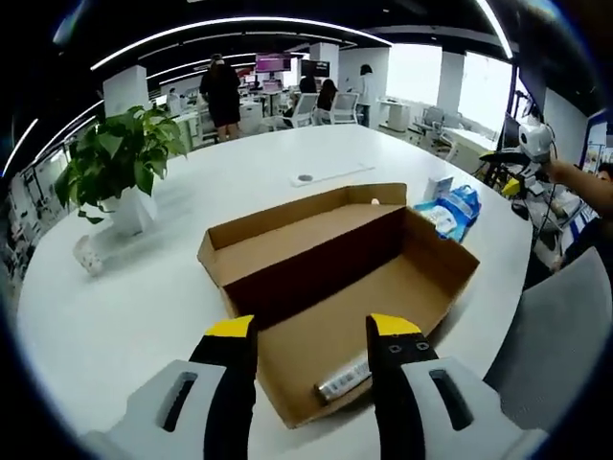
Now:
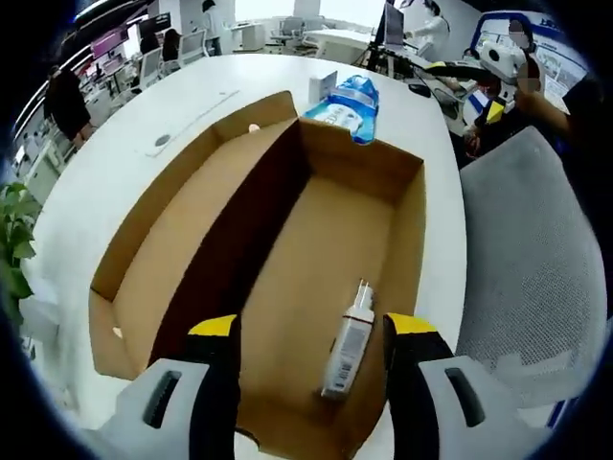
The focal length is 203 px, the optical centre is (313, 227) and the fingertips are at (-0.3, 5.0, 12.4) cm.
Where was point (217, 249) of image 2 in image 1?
[306, 266]
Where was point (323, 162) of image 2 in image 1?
[410, 244]
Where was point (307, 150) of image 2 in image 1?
[404, 232]
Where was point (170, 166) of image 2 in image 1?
[306, 199]
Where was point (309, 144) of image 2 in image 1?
[407, 227]
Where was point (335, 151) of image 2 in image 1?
[421, 238]
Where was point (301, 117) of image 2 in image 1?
[408, 206]
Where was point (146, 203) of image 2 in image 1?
[276, 213]
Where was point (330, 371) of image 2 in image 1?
[338, 374]
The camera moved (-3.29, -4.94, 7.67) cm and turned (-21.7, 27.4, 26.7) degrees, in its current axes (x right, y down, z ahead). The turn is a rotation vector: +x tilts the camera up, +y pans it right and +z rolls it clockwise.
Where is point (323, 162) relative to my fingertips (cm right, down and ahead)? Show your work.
In image 1: (410, 244)
Lens distortion: too large to triangulate
Estimated depth ≈ 25.0 cm
Right of the camera ≈ 1.2 cm
Down from the camera ≈ -8.3 cm
Offset = (right, down, depth) - fingertips = (1.2, -8.3, 25.0) - (-0.3, 5.0, 12.4) = (1.5, -13.3, 12.6) cm
Between the fingers? no
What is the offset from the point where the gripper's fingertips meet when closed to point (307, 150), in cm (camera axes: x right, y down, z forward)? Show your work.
In image 1: (404, 232)
Lens distortion: too large to triangulate
Estimated depth ≈ 24.1 cm
Right of the camera ≈ -0.7 cm
Down from the camera ≈ -9.6 cm
Offset = (right, down, depth) - fingertips = (-0.7, -9.6, 24.1) - (-0.3, 5.0, 12.4) = (-0.4, -14.6, 11.7) cm
Between the fingers? no
